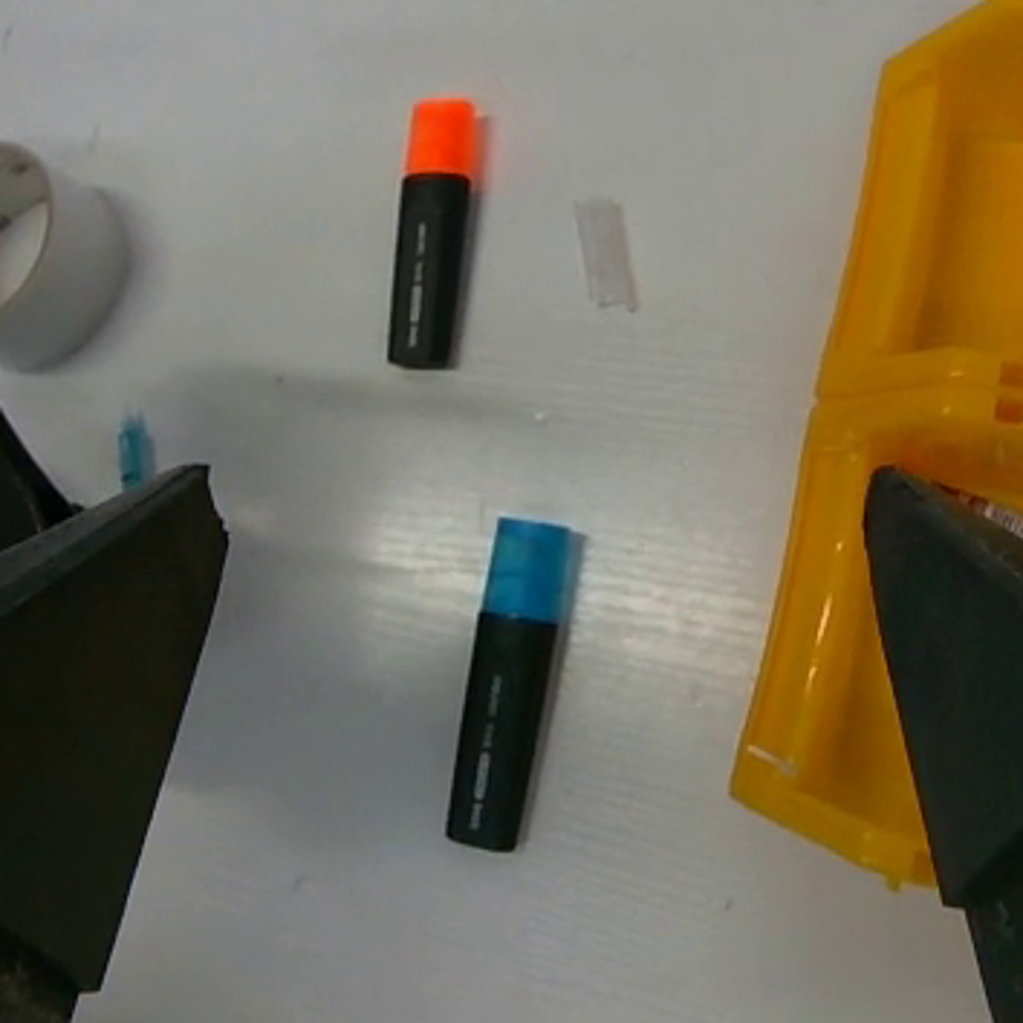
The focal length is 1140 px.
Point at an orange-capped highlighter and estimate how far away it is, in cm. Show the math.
Position in the image: (446, 125)
Edges: (415, 369), (449, 99)
Span in the image = √((449 − 415)² + (369 − 99)²) = 272 px
Actual span ≈ 10.6 cm
Depth = focal length × actual span / span in the image = 1140 × 10.6 / 272 = 44.4 cm
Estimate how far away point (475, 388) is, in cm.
41.5
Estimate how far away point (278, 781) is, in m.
0.392
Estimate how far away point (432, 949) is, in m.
0.361
